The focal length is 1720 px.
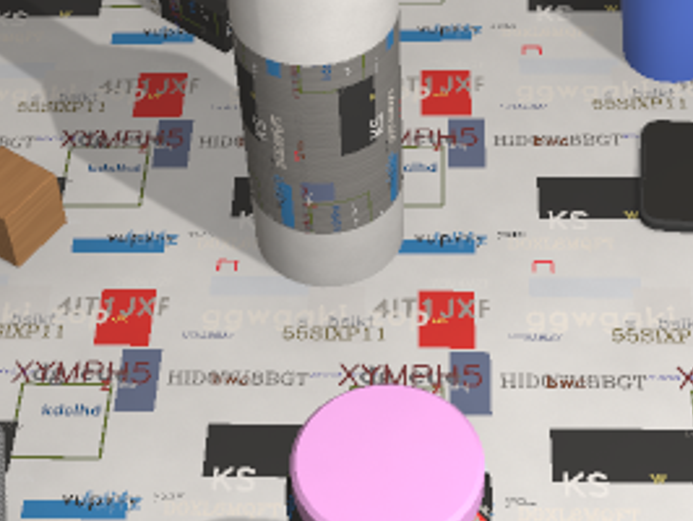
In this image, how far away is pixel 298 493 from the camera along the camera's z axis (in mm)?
611

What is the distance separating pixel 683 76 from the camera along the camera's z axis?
0.93 meters

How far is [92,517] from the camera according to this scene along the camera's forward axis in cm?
77.2

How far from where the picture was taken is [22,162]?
86.6cm

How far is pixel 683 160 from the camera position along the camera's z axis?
2.915ft

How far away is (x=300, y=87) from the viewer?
2.459 feet

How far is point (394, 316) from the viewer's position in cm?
84.0
